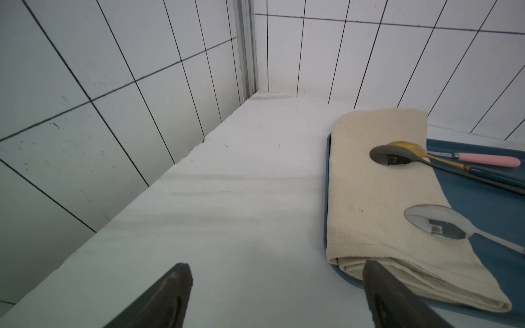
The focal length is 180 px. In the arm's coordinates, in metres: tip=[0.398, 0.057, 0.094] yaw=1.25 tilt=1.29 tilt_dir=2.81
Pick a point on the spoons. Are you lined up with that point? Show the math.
Spoons: at (435, 225)
Spot straight below the gripper: (266, 307)
Gap right in the picture ≈ 0.171 m
Gap up in the picture ≈ 0.061 m
Picture right, in the arm's axes = (cos(yaw), sin(yaw)) = (cos(1.25), sin(1.25)) = (0.315, 0.949)
Picture up, in the arm's axes = (-sin(yaw), cos(yaw)) = (-0.949, 0.315)
Move = gap right · picture right + gap up · picture up = 0.171 · (0.315, 0.949) + 0.061 · (-0.949, 0.315) = (-0.004, 0.181) m
Goal = tip + move = (0.398, 0.057) + (-0.004, 0.181) = (0.394, 0.238) m
Length of the move = √((-0.004)² + 0.181²) = 0.181 m
Lined up (within 0.02 m)? 0.181 ≥ 0.02, so no
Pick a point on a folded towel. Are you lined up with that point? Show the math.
Folded towel: at (369, 184)
Spot straight below the gripper: (266, 307)
Gap right in the picture ≈ 0.126 m
Gap up in the picture ≈ 0.113 m
Picture right, in the arm's axes = (cos(yaw), sin(yaw)) = (cos(1.25), sin(1.25)) = (0.315, 0.949)
Picture up, in the arm's axes = (-sin(yaw), cos(yaw)) = (-0.949, 0.315)
Move = gap right · picture right + gap up · picture up = 0.126 · (0.315, 0.949) + 0.113 · (-0.949, 0.315) = (-0.068, 0.155) m
Goal = tip + move = (0.398, 0.057) + (-0.068, 0.155) = (0.330, 0.212) m
Length of the move = √((-0.068)² + 0.155²) = 0.169 m
Lined up (within 0.02 m)? 0.169 ≥ 0.02, so no
